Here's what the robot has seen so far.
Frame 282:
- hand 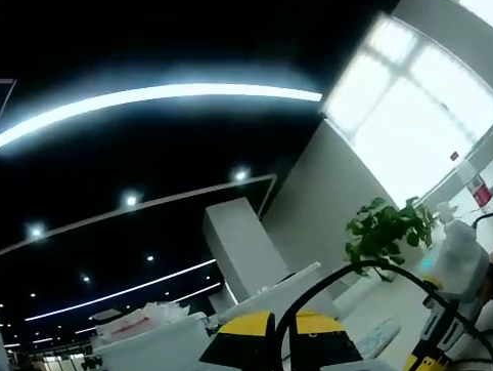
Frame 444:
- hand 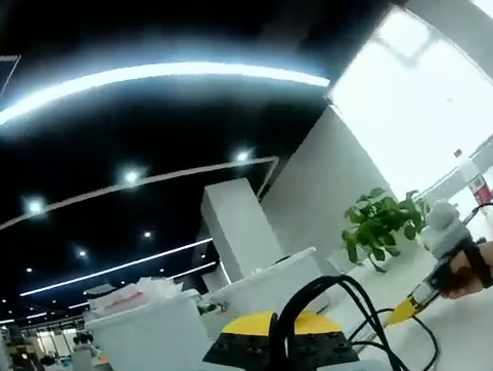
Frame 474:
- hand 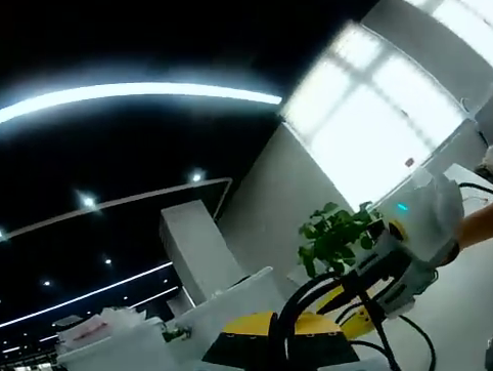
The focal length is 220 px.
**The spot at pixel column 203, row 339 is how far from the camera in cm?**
~56cm

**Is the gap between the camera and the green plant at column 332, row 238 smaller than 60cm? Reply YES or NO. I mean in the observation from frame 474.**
NO

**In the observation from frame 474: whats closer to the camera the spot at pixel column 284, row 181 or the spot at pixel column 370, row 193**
The spot at pixel column 370, row 193

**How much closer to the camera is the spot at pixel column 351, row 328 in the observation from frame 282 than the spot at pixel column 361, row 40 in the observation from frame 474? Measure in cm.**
145cm

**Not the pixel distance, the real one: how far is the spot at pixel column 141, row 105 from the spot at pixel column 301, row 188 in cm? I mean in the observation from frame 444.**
~285cm

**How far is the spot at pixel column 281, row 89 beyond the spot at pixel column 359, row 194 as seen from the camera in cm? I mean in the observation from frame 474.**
~57cm

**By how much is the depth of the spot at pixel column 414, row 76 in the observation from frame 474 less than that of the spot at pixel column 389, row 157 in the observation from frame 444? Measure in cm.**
60cm

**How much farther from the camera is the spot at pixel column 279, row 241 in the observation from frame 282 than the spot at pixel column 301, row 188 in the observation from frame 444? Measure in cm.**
74cm

